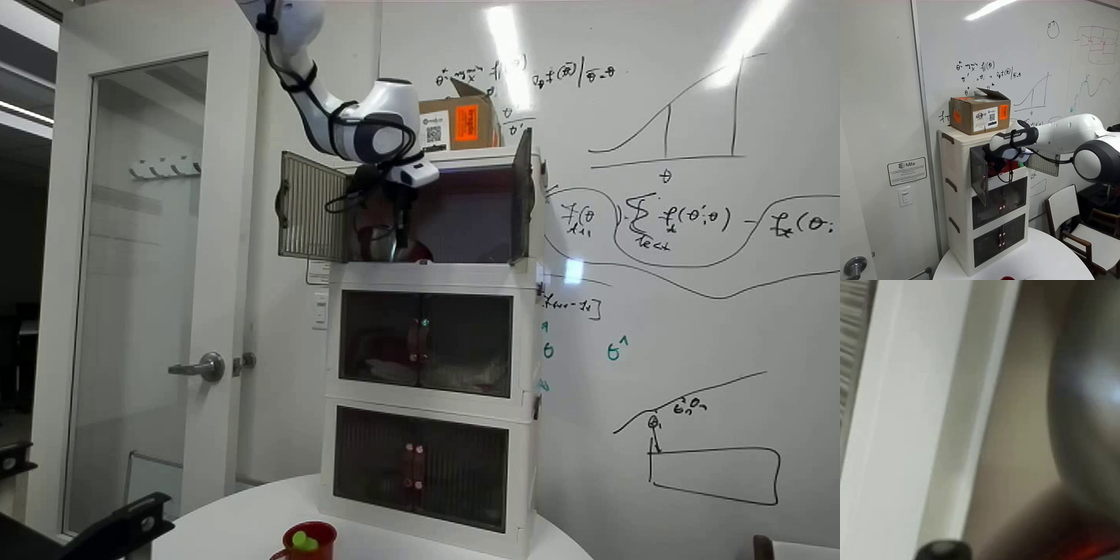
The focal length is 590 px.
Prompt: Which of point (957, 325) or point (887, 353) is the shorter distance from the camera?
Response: point (957, 325)

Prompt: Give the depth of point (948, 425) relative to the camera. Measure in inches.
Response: It's about 7.1 inches away.

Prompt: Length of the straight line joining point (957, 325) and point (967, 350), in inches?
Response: About 0.3 inches.

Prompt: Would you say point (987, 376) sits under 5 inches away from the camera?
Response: no

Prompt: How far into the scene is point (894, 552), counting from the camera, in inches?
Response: It's 7.7 inches away.

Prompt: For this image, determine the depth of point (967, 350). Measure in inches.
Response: 7.0 inches or so.

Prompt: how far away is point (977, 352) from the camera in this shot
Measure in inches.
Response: Around 7.0 inches.

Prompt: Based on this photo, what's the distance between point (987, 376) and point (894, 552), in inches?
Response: Close to 2.6 inches.

